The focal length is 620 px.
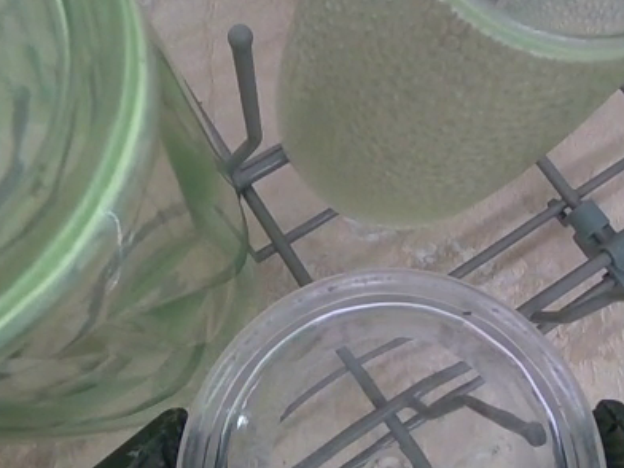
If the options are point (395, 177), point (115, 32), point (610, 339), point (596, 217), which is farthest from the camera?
point (610, 339)

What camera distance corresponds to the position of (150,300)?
0.089m

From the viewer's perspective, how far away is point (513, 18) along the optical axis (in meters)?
0.084

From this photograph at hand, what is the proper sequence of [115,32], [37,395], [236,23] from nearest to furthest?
[115,32]
[37,395]
[236,23]

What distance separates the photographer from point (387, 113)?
0.118 m

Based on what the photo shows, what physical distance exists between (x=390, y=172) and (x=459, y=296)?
0.051 meters

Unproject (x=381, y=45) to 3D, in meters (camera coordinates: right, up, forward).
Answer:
(0.012, 0.032, 0.104)

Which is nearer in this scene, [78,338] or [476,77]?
[78,338]

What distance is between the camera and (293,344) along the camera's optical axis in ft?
0.297

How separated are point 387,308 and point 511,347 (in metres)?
0.019

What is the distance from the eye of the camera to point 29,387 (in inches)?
2.88

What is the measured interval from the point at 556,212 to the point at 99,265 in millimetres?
172

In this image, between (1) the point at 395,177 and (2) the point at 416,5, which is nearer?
(2) the point at 416,5

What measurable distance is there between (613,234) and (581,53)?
0.406ft

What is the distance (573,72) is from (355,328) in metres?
0.050

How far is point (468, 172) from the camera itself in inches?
5.15

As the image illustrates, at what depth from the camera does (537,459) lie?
0.283ft

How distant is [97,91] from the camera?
0.190ft

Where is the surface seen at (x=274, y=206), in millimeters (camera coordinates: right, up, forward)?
(-14, 11, 242)

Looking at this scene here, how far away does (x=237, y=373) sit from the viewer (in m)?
0.088

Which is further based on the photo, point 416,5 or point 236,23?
point 236,23

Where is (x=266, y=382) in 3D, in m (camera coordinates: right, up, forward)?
(-0.006, -0.021, 0.089)

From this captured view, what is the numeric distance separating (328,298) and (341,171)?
64 millimetres
